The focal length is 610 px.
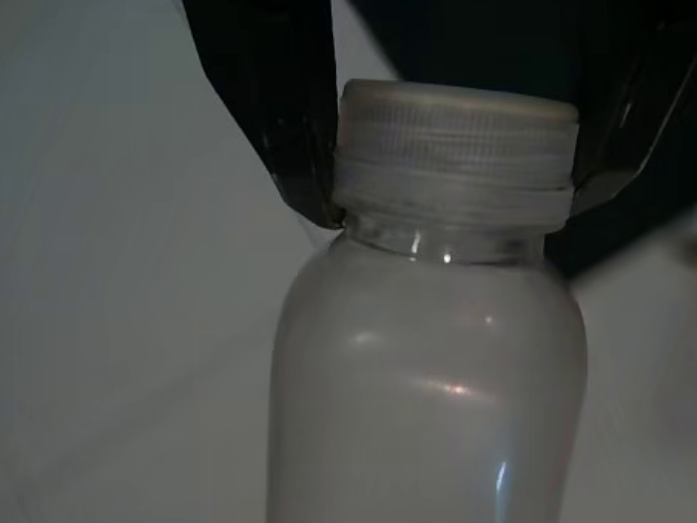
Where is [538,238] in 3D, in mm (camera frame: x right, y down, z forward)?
(27, -3, 85)

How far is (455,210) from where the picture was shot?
0.08 m

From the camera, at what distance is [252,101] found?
0.07m

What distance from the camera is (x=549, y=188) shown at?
80mm

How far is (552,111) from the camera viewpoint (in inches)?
3.05

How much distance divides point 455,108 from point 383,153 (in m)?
0.01

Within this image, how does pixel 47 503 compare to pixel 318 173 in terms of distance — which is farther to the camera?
pixel 47 503

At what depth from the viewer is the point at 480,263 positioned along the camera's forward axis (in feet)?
0.28

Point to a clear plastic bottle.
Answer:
(427, 414)

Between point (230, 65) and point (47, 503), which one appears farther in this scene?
point (47, 503)

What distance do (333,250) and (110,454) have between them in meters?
0.43

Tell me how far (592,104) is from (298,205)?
0.04 m

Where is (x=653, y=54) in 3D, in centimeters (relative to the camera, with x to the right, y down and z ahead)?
(3.5, -2.4, 6.8)

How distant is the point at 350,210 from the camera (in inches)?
3.43

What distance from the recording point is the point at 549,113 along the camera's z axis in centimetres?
7.7

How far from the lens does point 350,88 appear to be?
0.09 m
